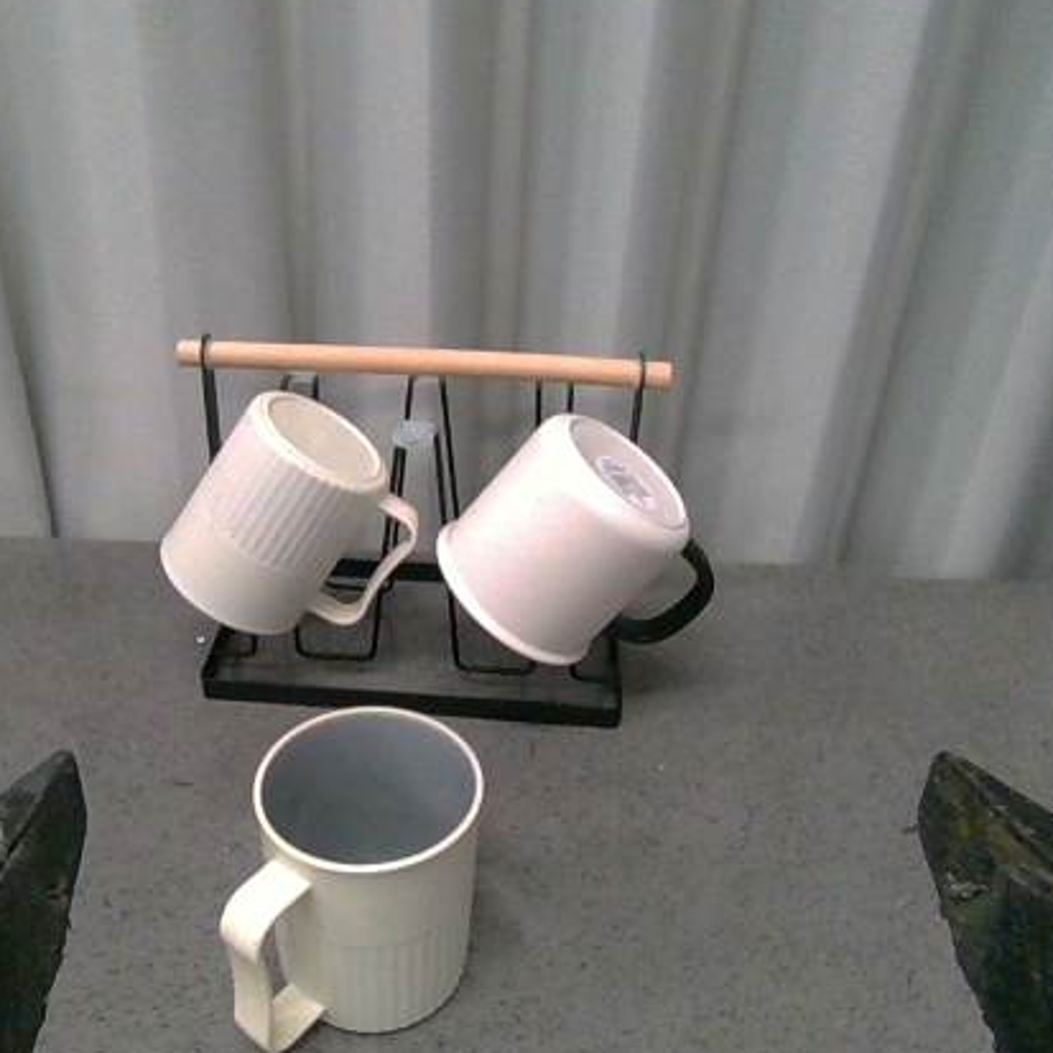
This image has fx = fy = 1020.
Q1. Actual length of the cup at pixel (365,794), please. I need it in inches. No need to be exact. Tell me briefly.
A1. Approximately 5 inches.

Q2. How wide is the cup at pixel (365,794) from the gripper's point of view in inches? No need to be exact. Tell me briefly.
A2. 3 inches or so.

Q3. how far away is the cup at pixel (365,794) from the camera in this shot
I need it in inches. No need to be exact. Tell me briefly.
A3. Somewhere near 17 inches.

